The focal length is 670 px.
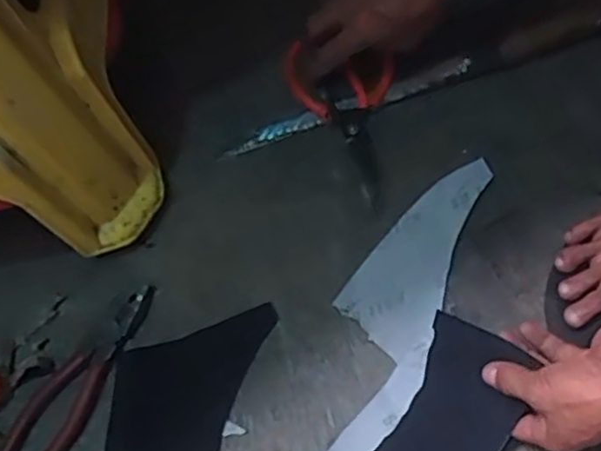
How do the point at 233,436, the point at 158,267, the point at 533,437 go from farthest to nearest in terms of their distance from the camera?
the point at 158,267 > the point at 233,436 > the point at 533,437

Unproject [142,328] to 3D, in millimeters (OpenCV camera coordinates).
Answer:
(-135, 91, 599)

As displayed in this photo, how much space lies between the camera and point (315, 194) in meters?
0.632

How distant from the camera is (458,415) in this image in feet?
1.694

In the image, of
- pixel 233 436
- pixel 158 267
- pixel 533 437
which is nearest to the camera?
pixel 533 437

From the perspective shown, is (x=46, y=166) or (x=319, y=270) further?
(x=319, y=270)

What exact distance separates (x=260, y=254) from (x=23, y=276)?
21.1cm

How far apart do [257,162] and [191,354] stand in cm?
18.9

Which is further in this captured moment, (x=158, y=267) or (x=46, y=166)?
(x=158, y=267)

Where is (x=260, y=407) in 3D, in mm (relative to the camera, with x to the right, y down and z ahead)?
(-32, 153, 558)

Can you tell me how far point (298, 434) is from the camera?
0.545 metres

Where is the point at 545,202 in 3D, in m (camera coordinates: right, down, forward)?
(0.227, -0.021, 0.603)

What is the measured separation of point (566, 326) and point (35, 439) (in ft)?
1.477

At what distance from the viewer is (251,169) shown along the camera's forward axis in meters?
0.642

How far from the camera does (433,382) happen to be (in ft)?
1.722

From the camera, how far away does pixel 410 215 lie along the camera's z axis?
604mm

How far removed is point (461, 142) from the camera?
625mm

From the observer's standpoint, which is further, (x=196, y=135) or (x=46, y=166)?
(x=196, y=135)

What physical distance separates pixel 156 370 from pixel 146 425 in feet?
0.147

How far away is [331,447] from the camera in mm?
535

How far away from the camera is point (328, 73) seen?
0.645m

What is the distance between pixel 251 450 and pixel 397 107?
0.339 m

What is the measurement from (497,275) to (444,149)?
0.130 meters
